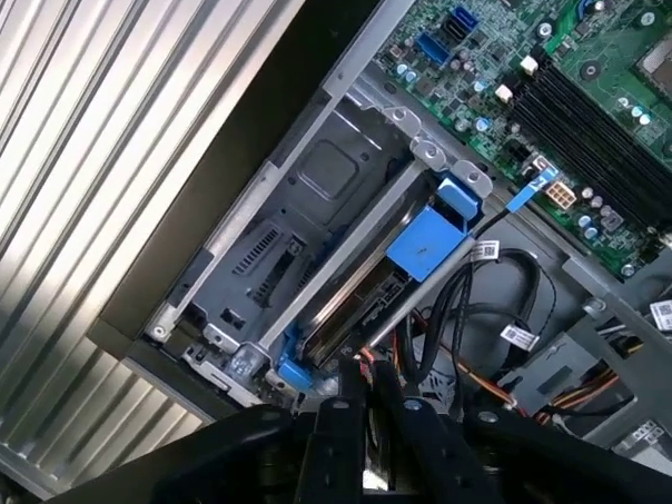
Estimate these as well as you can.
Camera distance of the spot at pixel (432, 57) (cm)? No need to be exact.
Maybe 28cm.

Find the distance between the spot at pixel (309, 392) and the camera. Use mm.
201mm or so.

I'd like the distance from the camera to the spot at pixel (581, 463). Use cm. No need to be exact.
The depth is 9cm.

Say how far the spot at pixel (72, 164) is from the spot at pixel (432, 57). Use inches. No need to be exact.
Straight line: 11in.

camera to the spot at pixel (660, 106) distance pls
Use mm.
Estimated at 281mm.

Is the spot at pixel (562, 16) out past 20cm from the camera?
Yes.

